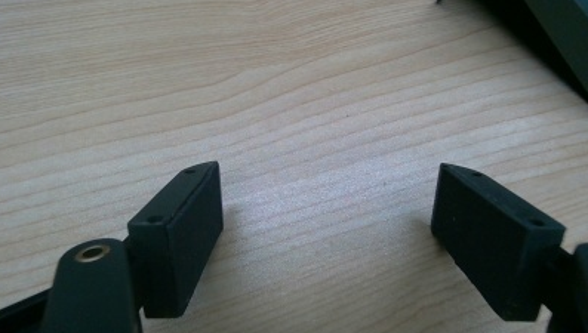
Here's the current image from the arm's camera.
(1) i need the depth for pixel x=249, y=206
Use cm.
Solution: 11.3
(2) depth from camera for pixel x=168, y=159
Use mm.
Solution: 122
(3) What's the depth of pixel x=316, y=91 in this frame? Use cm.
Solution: 13.8
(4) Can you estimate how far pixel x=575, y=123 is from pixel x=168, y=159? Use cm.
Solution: 16.5
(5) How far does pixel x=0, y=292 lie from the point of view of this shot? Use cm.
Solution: 9.9
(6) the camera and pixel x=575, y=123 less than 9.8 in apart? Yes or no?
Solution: yes
